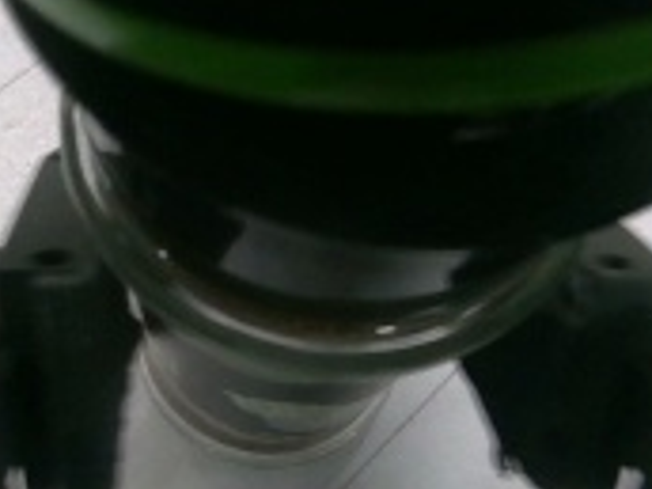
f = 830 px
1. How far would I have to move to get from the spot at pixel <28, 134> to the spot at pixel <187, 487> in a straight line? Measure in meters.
0.069 m
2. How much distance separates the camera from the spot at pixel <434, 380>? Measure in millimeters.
138 mm
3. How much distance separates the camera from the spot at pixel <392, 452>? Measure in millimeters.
133 mm
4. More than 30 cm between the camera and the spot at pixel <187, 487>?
no
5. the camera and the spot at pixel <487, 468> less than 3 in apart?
no
